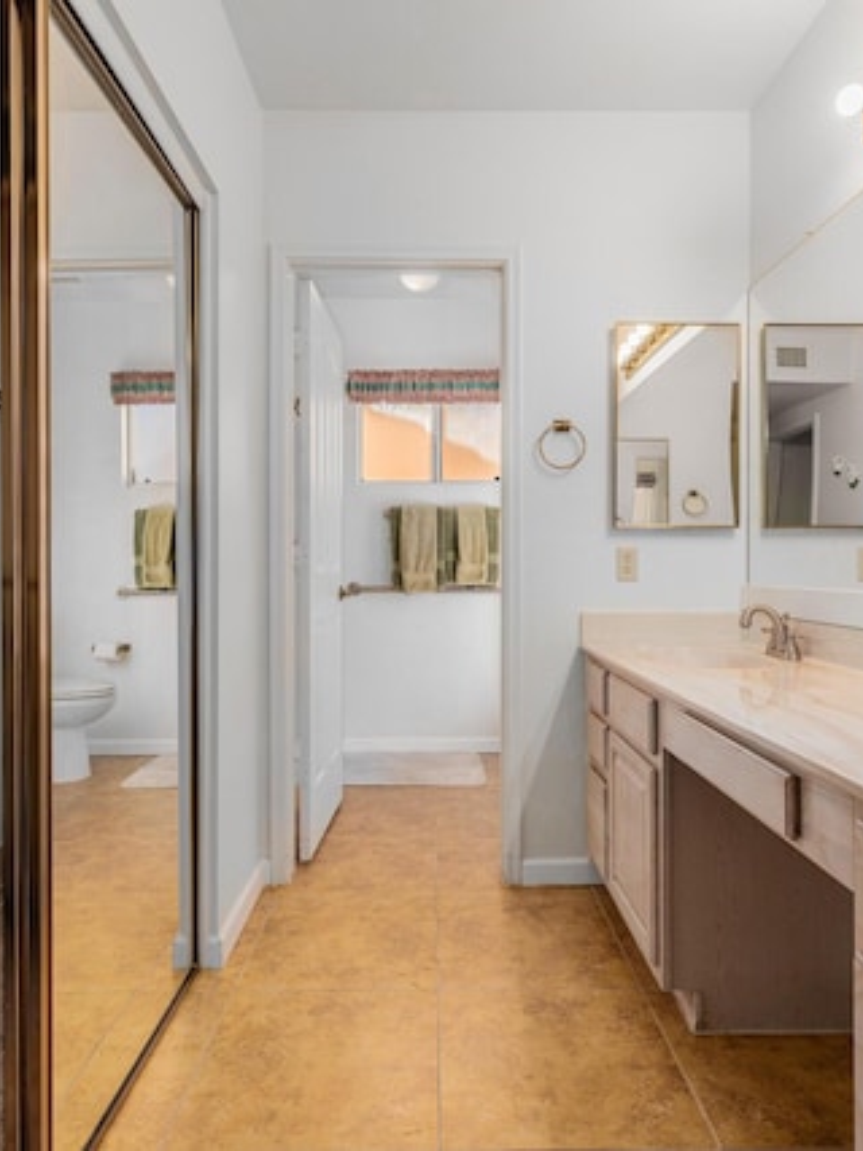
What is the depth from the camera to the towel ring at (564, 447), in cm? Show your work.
Edge pixels: (561, 418), (561, 473)
Physical size across the view: about 17.2 cm
Size in pixels = 473 - 418 = 55 px
Focal length: about 820 px
Depth = focal length * physical size / size in pixels = 820 * 17.2 / 55 = 256.4 cm
